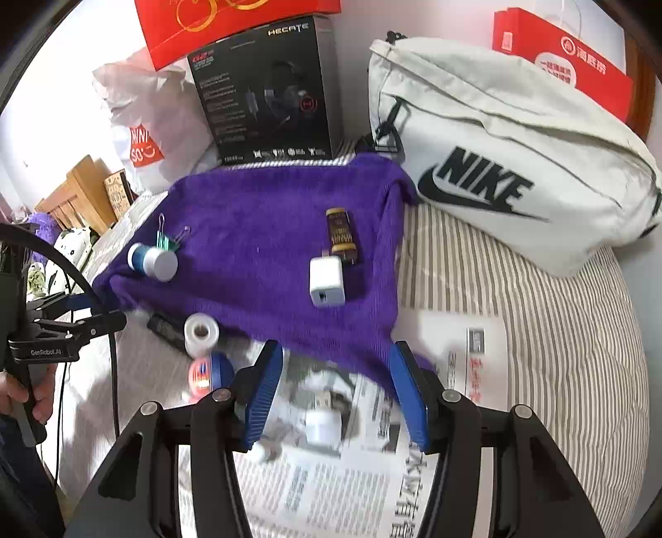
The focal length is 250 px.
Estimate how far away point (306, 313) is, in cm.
20.8
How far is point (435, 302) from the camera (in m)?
0.20
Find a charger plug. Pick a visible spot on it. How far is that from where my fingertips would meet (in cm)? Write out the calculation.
Where the fingertips would meet: at (338, 351), depth ≈ 12.9 cm
Charger plug: at (327, 282), depth ≈ 19.1 cm
Ahead = object depth − fingertip depth = 19.1 − 12.9 = 6.2 cm
Right of the fingertips ≈ -0.8 cm
Down from the fingertips ≈ -3.6 cm
Straight-line distance = √(ahead² + right² + down²) = √(6.2² + (-0.8)² + (-3.6)²) = 7.2 cm
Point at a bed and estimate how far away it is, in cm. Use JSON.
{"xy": [517, 298], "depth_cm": 19.7}
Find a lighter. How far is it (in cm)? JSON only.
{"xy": [341, 236], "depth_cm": 24.1}
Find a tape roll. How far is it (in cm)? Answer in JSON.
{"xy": [201, 331], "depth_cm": 17.7}
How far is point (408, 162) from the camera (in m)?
0.24
